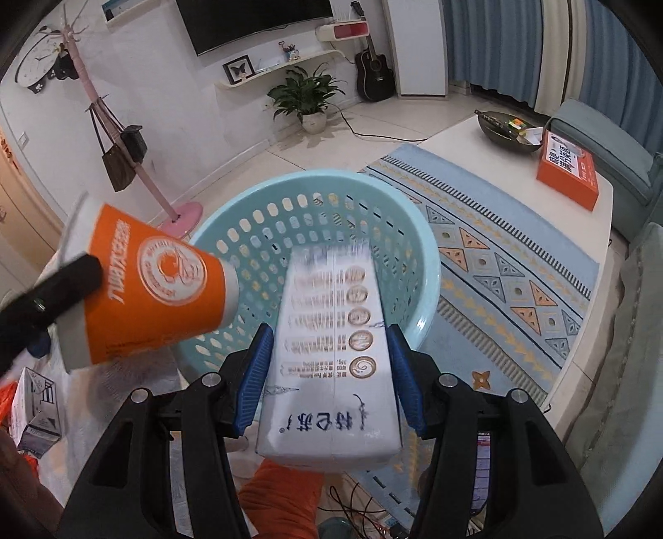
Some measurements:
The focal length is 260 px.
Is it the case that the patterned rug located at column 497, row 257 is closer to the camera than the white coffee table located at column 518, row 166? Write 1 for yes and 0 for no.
1

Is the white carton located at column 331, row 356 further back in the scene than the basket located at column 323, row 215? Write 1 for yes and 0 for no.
0

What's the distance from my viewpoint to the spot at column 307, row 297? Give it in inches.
5.0

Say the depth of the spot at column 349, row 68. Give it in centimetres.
166.4

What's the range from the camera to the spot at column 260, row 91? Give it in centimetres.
141.6

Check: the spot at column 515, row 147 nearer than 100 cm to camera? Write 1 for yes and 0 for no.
1

